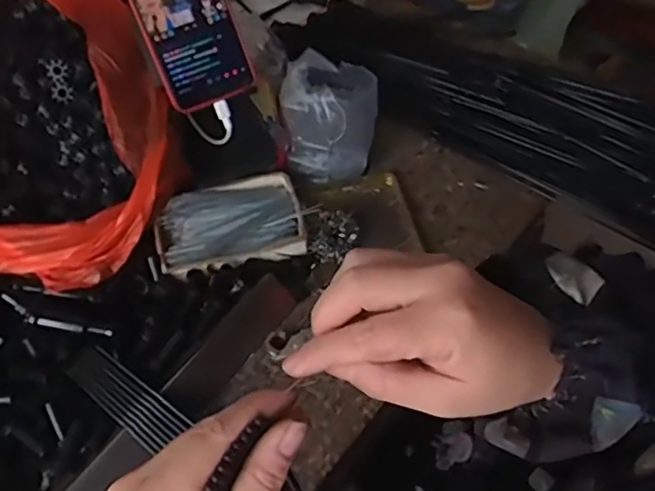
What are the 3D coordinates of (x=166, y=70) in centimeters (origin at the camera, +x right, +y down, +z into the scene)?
(-13.5, -14.7, 53.3)

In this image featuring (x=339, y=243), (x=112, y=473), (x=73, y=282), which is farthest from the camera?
(x=339, y=243)

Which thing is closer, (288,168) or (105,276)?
(105,276)

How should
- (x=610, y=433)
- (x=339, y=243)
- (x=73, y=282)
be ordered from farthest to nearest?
(x=339, y=243) > (x=73, y=282) > (x=610, y=433)

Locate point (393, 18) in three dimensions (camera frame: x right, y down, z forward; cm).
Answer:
(7.9, -27.4, 76.1)

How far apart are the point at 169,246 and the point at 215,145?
103mm

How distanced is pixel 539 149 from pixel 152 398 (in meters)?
0.423

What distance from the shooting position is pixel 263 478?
0.864 ft

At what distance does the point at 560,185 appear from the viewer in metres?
0.596

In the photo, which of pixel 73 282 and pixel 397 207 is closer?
pixel 73 282

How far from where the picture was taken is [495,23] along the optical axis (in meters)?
0.749

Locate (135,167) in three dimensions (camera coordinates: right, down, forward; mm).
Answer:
(-157, -64, 518)

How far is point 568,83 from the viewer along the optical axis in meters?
0.651

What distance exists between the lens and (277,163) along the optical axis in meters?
0.601

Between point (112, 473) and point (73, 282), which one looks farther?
point (73, 282)

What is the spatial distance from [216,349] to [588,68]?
1.138 m

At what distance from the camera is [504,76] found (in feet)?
2.113

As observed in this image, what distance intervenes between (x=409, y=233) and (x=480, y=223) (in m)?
0.067

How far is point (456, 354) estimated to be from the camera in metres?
0.257

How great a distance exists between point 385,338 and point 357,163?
14.73 inches

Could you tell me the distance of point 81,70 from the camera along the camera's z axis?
547mm

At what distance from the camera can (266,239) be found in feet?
1.817

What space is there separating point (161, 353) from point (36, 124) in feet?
0.740
